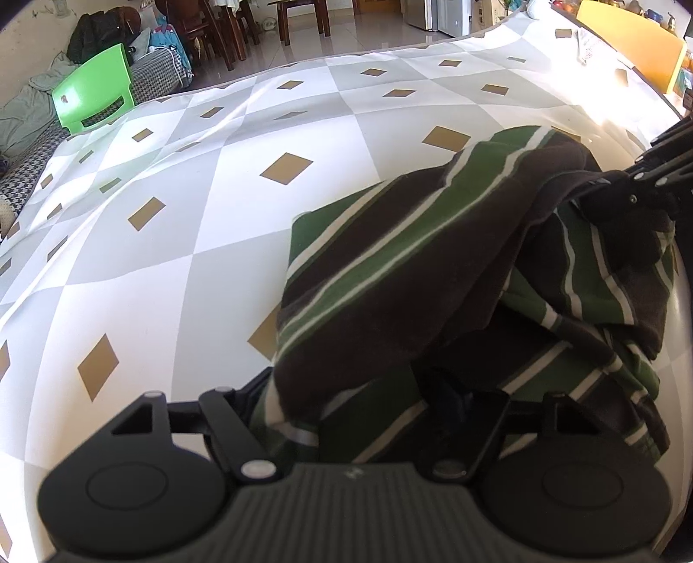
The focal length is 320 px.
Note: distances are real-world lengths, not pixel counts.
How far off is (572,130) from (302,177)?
351 millimetres

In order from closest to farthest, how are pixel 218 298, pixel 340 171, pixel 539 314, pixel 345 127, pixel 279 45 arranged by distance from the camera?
pixel 539 314
pixel 218 298
pixel 340 171
pixel 345 127
pixel 279 45

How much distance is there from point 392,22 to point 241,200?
10.982 ft

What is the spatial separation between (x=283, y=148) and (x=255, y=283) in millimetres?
186

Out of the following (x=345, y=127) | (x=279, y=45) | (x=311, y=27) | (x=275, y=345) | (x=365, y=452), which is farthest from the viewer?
(x=311, y=27)

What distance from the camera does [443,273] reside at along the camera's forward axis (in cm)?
8.9

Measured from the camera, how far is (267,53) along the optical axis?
1.857 meters

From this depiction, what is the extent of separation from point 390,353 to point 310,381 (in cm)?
2.3

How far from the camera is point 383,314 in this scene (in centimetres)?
8.6

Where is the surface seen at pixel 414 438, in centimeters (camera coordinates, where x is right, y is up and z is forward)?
(2.4, -5.5, 11.7)

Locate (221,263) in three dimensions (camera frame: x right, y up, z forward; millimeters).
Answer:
(-102, 27, 235)

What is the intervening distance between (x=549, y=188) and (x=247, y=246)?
0.691 ft

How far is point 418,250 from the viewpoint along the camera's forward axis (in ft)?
0.298

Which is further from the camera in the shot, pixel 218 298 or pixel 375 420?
pixel 218 298

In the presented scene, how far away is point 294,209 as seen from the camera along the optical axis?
10.18 inches

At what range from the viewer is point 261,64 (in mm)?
1676

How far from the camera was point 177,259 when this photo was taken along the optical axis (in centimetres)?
24.6

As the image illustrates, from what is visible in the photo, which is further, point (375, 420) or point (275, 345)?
point (275, 345)

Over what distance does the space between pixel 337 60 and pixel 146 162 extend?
18.91 inches

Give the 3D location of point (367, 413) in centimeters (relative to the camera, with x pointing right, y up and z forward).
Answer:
(0.5, -4.5, 12.2)

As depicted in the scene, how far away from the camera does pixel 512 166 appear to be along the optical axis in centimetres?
11.0

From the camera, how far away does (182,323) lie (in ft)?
0.677

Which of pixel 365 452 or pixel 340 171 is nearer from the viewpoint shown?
pixel 365 452
